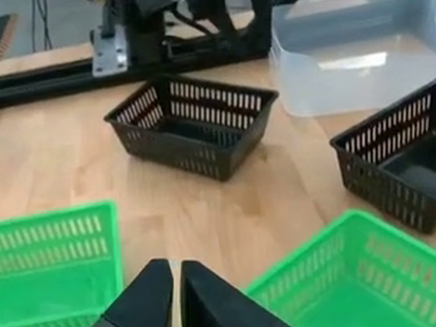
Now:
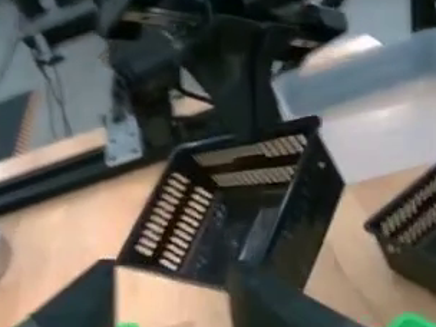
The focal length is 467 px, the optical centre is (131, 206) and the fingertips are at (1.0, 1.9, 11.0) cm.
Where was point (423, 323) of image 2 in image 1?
[368, 217]
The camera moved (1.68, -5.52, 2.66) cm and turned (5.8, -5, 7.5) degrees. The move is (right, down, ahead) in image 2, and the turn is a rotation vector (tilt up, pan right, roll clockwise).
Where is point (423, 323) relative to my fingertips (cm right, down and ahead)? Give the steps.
Match in image 1: (368, 217)
Lens distortion: small
With the camera's turn undone = (368, 217) rotated by (-5.8, 5, -7.5) degrees = (425, 231)
Shift in y = 231 − 323 = -92 px
Pixels from centre = 231 − 206 = 25 px
Depth = (focal length × move down − pixels from centre × move ahead) ÷ shift = (467 × (-5.52) − 25 × 2.66) ÷ (-92) = (-2577.84 − 66.5) ÷ (-92) = -2644.34 ÷ (-92) = 28.7 cm
Right of the camera ≈ 18.2 cm
Down from the camera ≈ 7.3 cm
Offset = (right, down, depth) − fingertips = (18.2, 7.3, 28.7) − (1.0, 1.9, 11.0) = (17.2, 5.4, 17.7) cm
Between the fingers? no
